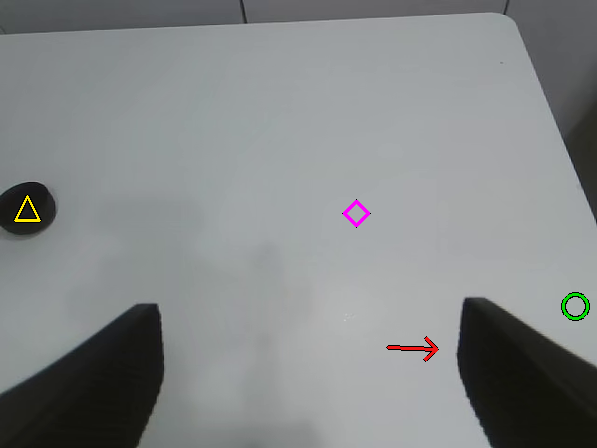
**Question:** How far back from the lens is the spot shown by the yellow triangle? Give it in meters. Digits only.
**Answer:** 0.436

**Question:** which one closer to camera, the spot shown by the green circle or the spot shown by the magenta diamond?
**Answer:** spot shown by the green circle

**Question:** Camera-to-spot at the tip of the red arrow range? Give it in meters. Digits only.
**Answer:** 0.370

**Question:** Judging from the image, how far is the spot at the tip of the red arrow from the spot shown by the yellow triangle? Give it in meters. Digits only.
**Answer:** 0.320

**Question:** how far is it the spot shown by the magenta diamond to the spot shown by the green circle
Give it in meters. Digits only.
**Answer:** 0.166

